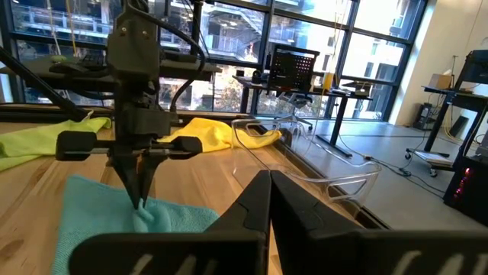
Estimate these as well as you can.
sideways + vertical offset from gripper axis to the teal cloth near [99, 211]
Report lengths in centimetres. left: 21.5 / down: 15.9
In the direction the gripper is pointing, how far off is the teal cloth near [99, 211]? Report lengths in centimetres. Number only. 18.7
